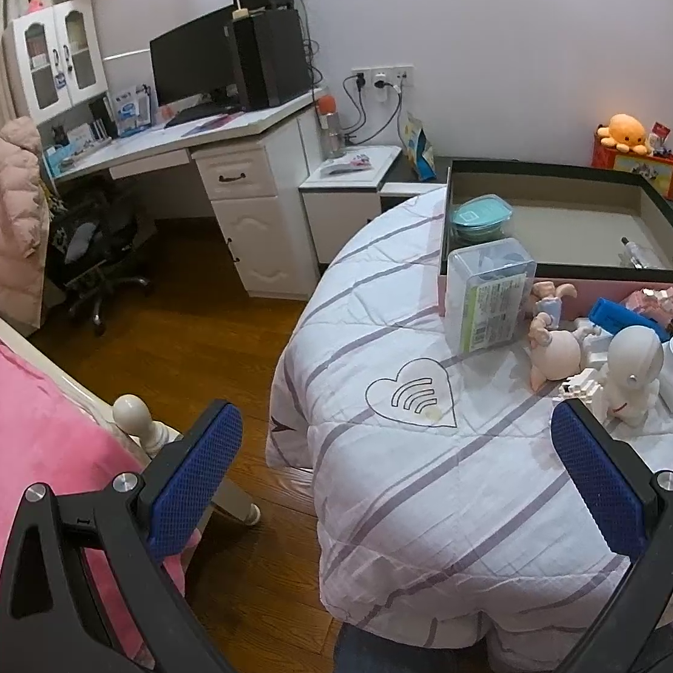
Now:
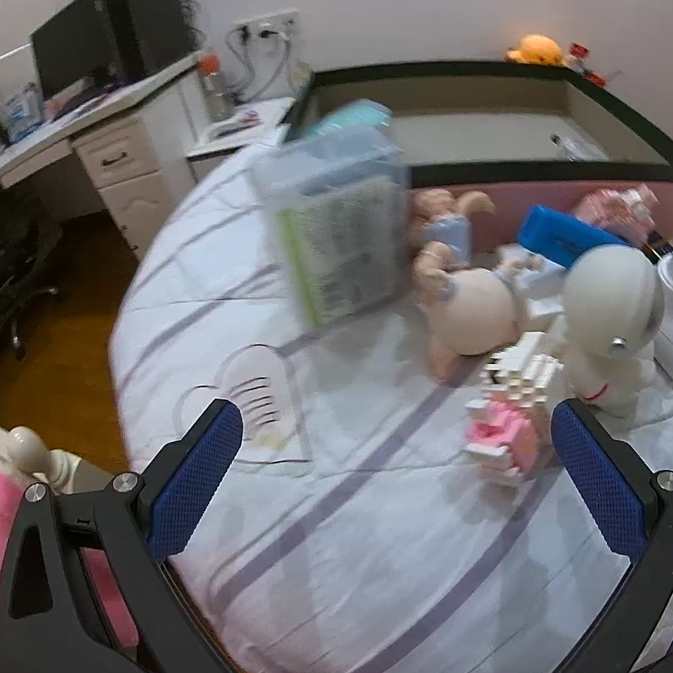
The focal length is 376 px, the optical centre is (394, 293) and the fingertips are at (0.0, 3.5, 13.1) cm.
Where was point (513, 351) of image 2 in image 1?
[577, 377]
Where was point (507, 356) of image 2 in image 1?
[574, 379]
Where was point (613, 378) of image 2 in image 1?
[630, 401]
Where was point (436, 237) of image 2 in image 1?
[543, 309]
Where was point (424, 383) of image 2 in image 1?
[525, 393]
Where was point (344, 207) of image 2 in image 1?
[501, 288]
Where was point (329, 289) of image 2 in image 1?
[479, 332]
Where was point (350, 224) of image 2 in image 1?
[501, 297]
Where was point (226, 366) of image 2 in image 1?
[402, 369]
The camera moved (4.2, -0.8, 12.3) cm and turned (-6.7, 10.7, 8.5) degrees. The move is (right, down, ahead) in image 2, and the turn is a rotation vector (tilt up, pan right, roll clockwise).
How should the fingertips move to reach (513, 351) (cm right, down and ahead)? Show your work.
Same point in image 1: (577, 377)
Lens distortion: too large to triangulate
Estimated depth ≈ 13.4 cm
Right of the camera ≈ 4.5 cm
Down from the camera ≈ 2.1 cm
From the fingertips = (right, down, depth) − fingertips = (4.5, 2.1, 13.4) − (0.0, 3.5, 13.1) = (4.5, -1.4, 0.3) cm
Between the fingers? maybe
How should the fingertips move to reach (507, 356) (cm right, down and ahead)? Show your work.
Same point in image 1: (574, 379)
Lens distortion: too large to triangulate
Estimated depth ≈ 13.3 cm
Right of the camera ≈ 4.2 cm
Down from the camera ≈ 2.3 cm
From the fingertips = (right, down, depth) − fingertips = (4.2, 2.3, 13.3) − (0.0, 3.5, 13.1) = (4.2, -1.2, 0.2) cm
Between the fingers? maybe
